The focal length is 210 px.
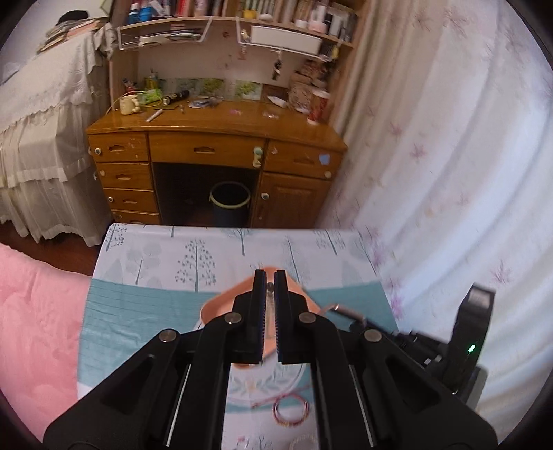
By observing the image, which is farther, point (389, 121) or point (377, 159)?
point (377, 159)

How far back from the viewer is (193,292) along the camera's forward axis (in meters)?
0.37

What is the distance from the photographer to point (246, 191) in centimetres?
124.0

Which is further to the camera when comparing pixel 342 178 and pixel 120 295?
pixel 342 178

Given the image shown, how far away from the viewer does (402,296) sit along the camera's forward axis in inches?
20.61

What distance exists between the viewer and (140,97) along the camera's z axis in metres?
0.81

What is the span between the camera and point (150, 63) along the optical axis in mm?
863

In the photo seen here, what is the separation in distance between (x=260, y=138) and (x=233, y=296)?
2.018 feet

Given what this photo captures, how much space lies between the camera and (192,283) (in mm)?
388

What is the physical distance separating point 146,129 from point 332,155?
0.79m

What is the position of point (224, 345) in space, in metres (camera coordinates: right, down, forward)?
(-0.016, 0.043, 0.061)

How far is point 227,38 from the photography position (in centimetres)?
85.9

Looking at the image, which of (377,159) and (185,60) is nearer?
(377,159)

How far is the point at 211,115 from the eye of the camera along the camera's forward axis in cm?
81.9

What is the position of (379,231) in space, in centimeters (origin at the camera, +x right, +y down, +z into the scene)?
(37.2, 4.8, 66.2)

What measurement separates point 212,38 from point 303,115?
70.8 centimetres

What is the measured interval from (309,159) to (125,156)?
823 millimetres
